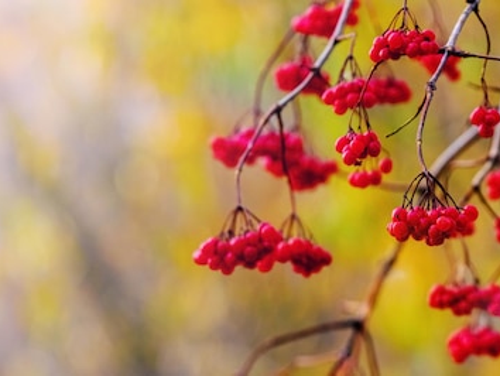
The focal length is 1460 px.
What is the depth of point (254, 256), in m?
0.931
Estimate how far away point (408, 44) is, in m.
0.786
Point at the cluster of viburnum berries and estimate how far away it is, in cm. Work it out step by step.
Position in the image: (259, 248)
Opposite edges: (202, 243), (331, 256)
Span in pixels = sqrt((331 - 202)^2 + (256 - 243)^2) = 130 px
True span ≈ 8.3 cm
Distance from the camera = focal length * true span / span in pixels = 1460 * 8.3 / 130 = 93.2 cm
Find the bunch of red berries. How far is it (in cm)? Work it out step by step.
Position in the image: (276, 157)
Opposite edges: (212, 139), (334, 173)
Span in pixels = sqrt((334 - 212)^2 + (173 - 139)^2) = 127 px
True span ≈ 8.7 cm
Distance from the camera = focal length * true span / span in pixels = 1460 * 8.7 / 127 = 100.0 cm
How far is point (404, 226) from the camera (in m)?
0.805
